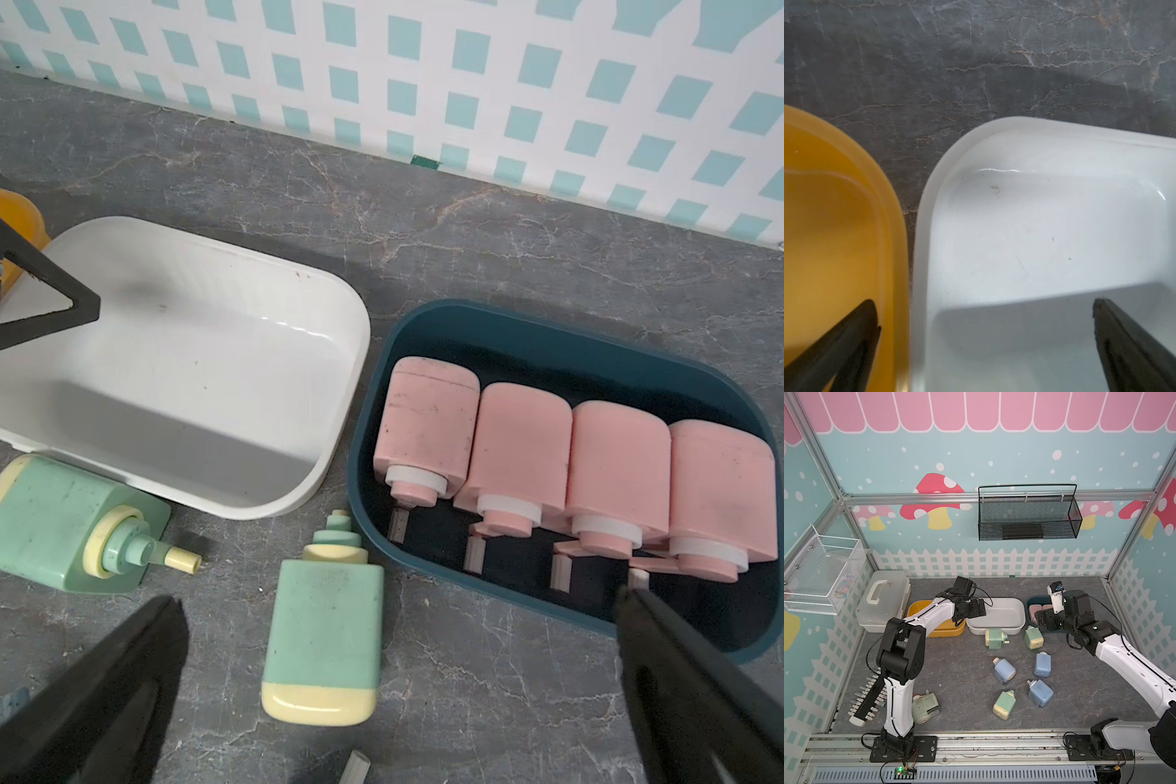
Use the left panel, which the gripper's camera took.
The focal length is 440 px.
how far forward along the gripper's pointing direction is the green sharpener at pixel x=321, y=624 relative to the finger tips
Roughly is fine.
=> 3 inches
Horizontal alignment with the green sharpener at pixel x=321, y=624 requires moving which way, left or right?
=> Left
